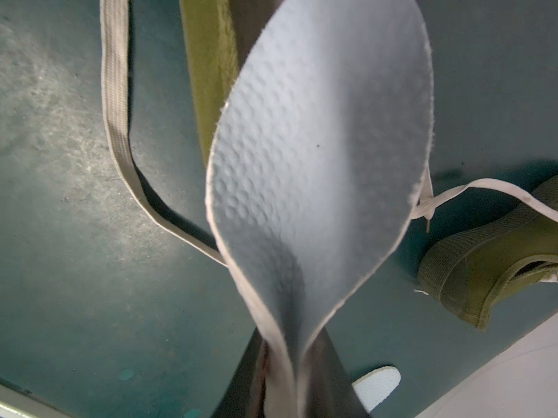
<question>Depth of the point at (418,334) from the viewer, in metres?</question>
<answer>0.332 m</answer>
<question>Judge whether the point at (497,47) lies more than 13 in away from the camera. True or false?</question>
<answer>false</answer>
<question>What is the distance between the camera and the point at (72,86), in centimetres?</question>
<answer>12.8 cm</answer>
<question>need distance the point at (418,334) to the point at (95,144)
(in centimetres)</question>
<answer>41.5 cm</answer>
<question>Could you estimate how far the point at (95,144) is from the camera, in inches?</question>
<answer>5.5 in</answer>
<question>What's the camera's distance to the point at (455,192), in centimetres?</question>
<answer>23.6 cm</answer>
